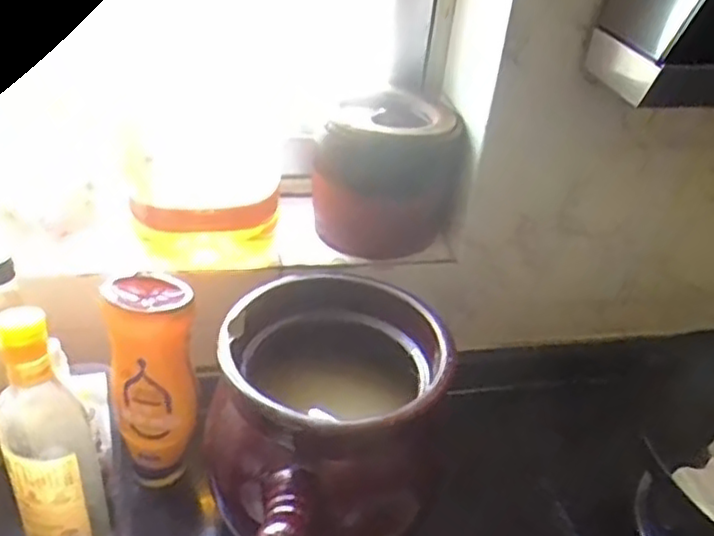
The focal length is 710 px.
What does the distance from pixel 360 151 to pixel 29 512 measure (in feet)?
1.473

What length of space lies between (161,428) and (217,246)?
19.8cm

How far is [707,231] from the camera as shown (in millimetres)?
976

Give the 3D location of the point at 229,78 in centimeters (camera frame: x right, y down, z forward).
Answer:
(-15.5, -23.0, 85.8)

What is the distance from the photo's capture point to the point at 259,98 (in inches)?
33.29

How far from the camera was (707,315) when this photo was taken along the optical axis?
952 millimetres

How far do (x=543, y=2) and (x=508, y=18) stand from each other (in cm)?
3.4

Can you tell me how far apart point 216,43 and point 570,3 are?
16.50 inches

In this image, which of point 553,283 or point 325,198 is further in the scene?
point 553,283

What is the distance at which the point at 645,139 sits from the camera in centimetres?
74.6

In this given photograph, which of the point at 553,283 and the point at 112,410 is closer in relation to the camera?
the point at 112,410

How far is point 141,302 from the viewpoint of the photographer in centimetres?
60.1

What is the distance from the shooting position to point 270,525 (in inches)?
18.71

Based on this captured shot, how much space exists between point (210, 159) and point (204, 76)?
0.332 feet

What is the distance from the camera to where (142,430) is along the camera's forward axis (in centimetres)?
67.1

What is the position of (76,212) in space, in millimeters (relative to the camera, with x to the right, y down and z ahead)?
(-294, -58, 741)

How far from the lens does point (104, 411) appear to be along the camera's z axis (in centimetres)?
64.2

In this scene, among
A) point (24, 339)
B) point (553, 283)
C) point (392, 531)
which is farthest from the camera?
point (553, 283)

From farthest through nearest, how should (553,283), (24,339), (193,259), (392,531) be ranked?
(553,283)
(193,259)
(392,531)
(24,339)

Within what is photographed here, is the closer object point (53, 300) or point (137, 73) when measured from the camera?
point (53, 300)

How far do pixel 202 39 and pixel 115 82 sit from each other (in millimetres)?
124

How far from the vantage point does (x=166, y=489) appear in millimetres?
735

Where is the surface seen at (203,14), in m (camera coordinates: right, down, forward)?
(-0.182, -0.300, 0.836)
